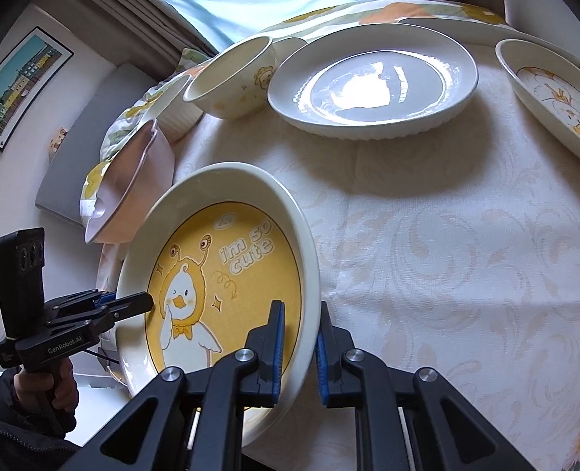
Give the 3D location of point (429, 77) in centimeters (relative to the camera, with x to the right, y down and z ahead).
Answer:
(11.8, -14.0, 14.8)

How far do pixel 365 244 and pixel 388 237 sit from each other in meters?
0.013

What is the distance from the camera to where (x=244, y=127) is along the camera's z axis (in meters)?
0.225

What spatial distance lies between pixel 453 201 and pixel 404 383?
100 mm

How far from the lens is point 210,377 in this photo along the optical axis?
0.213 feet

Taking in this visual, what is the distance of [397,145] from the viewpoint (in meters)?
0.141

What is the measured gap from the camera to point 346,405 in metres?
0.062

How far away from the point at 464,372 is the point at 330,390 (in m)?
0.074

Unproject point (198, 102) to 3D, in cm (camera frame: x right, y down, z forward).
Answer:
(-8.8, -12.8, 19.4)

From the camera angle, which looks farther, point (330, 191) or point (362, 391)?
point (330, 191)

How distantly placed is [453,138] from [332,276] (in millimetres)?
122

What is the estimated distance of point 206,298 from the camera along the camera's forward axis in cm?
15.8

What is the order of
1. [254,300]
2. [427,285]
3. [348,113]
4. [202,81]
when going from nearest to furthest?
[427,285]
[254,300]
[348,113]
[202,81]

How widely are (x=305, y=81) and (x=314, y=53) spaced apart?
1.54 inches

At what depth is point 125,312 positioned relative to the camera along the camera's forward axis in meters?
0.157

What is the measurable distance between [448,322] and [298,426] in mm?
97

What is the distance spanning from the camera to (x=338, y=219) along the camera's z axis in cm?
13.9

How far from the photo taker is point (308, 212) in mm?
151

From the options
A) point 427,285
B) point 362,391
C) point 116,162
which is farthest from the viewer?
point 116,162

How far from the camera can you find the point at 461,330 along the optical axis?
8.7cm

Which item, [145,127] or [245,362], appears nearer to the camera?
[245,362]

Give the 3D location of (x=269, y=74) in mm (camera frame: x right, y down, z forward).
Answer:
(-20, -151, 188)

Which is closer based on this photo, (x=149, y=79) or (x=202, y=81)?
(x=202, y=81)
